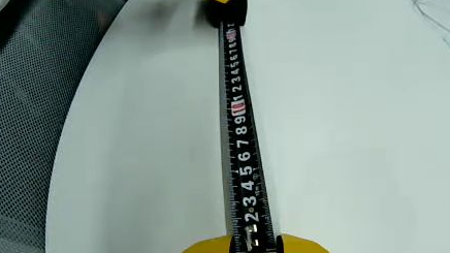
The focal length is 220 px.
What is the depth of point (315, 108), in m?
0.18
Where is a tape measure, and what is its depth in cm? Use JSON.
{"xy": [248, 210], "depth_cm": 12.7}
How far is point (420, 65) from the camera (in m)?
0.22
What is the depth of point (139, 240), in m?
0.12
